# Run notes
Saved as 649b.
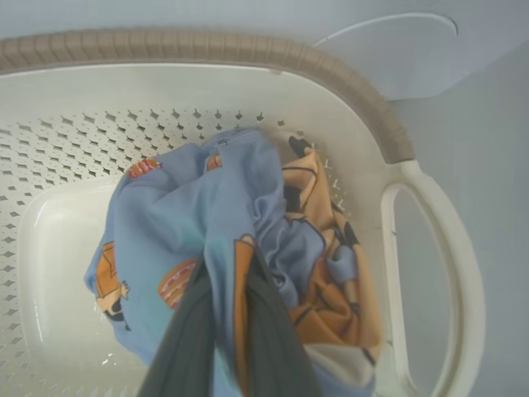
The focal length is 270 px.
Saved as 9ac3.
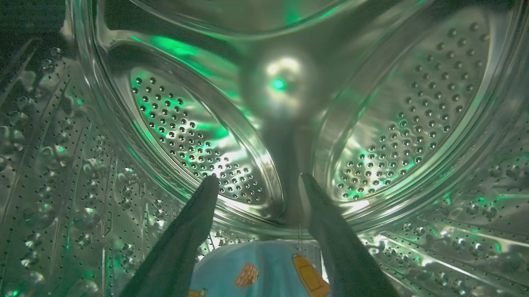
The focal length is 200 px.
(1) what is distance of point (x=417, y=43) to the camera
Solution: about 0.195 meters
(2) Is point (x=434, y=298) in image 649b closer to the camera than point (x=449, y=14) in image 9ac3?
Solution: no
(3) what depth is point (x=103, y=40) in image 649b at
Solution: about 0.105 meters
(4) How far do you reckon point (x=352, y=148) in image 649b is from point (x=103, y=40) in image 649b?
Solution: about 0.121 meters
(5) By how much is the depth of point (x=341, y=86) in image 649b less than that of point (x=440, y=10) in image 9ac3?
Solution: 0.058 meters
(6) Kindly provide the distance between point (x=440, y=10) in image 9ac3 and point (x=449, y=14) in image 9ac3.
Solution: about 0.009 meters
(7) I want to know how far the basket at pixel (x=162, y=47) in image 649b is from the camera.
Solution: about 0.113 meters
